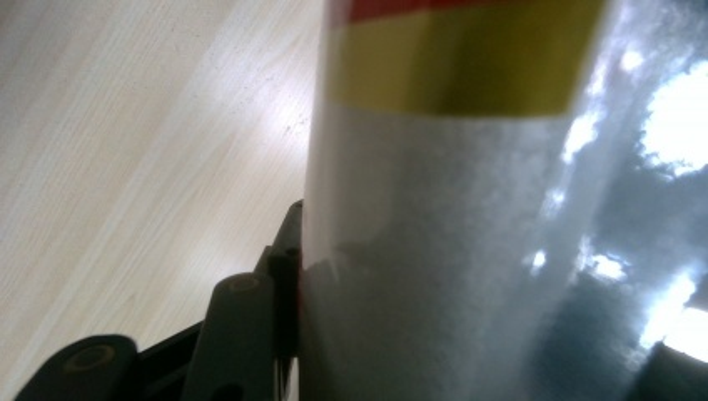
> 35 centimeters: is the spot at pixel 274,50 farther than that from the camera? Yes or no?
No.
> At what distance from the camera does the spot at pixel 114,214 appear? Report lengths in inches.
About 7.6 inches.
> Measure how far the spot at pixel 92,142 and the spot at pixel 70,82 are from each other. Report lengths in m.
About 0.029 meters.
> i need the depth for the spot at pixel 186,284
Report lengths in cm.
About 25.9 centimeters.
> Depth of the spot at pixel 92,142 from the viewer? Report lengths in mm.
About 170 millimeters.
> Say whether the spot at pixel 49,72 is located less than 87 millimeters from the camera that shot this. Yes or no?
No.
